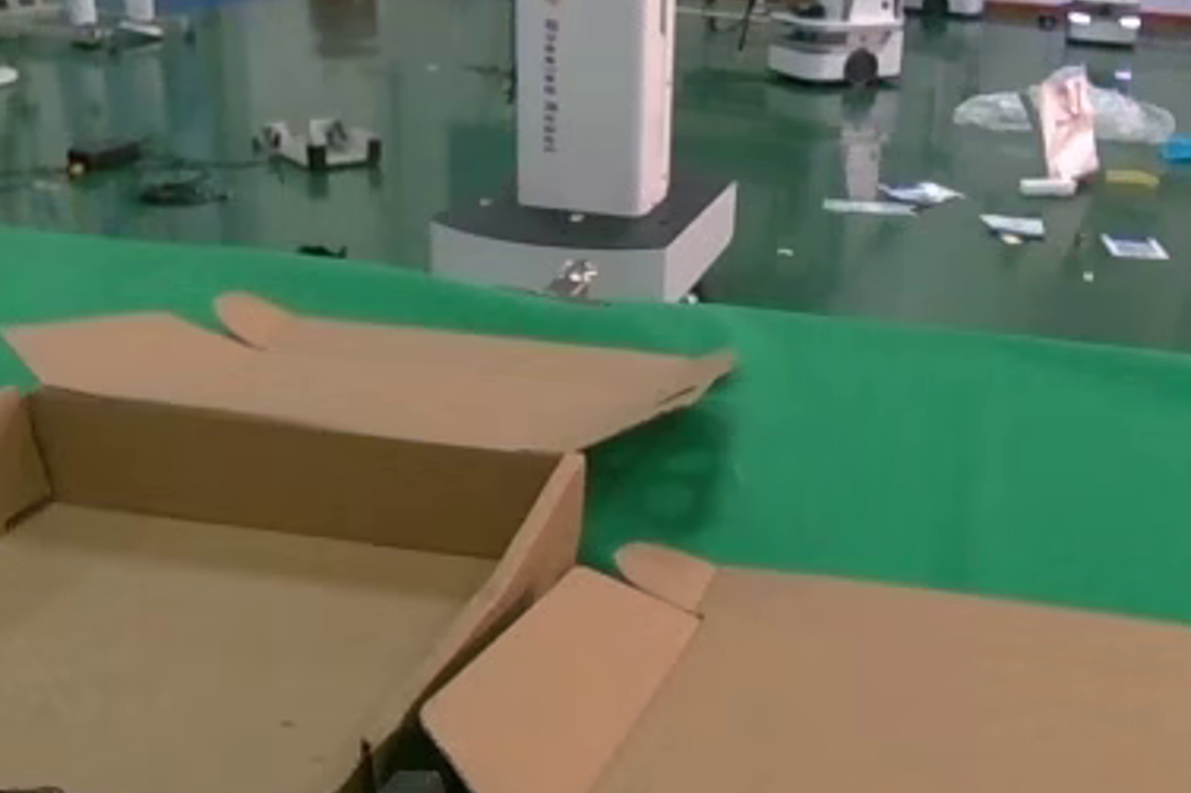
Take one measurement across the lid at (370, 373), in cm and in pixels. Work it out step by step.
Real span ≈ 30.5 cm
Edge pixels: (8, 330), (670, 409)
Span in pixels = sqrt((670 - 8)^2 + (409 - 330)^2) = 667 px
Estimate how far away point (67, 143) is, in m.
4.100
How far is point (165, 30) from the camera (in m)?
5.957
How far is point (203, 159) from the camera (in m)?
4.006
